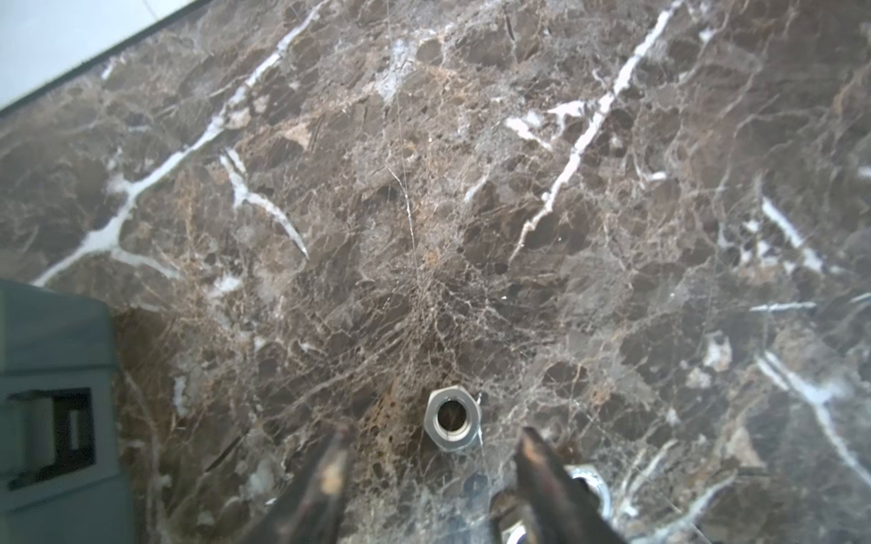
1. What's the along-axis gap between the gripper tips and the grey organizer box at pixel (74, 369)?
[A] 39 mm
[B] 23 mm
[B] 23 mm
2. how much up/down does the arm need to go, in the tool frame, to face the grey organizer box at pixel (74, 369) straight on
Up 6 mm.
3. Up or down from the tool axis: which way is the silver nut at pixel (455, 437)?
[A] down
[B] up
[A] down
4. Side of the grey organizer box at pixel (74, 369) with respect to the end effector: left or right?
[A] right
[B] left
[B] left
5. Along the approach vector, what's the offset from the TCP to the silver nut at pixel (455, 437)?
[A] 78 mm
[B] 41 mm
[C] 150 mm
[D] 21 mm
[D] 21 mm
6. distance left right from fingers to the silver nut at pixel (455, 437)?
Right 10 mm.
